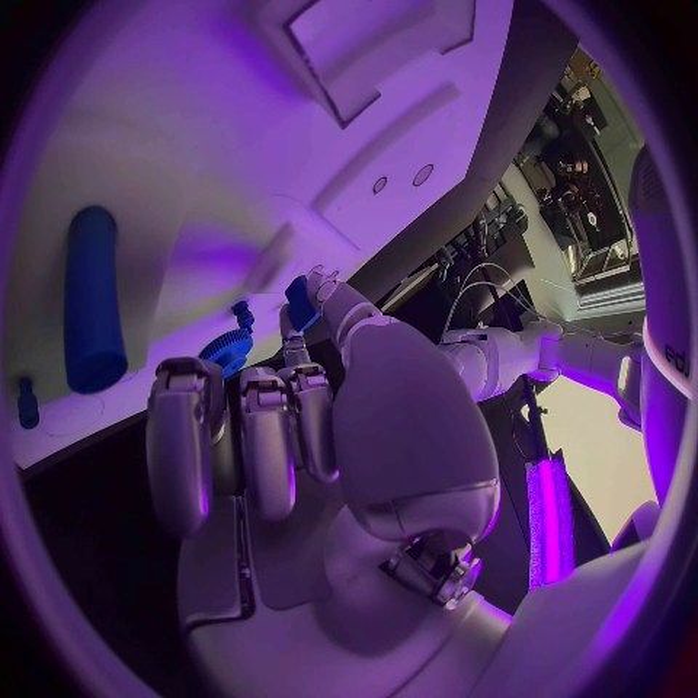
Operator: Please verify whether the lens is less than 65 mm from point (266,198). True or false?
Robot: False
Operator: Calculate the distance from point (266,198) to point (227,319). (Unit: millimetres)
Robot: 97
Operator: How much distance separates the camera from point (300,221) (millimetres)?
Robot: 112
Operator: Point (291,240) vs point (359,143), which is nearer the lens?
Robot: point (359,143)
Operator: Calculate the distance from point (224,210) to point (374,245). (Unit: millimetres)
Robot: 167
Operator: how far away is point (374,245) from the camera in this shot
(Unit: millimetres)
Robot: 206
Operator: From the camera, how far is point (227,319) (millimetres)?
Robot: 148
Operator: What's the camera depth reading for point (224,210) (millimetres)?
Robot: 71
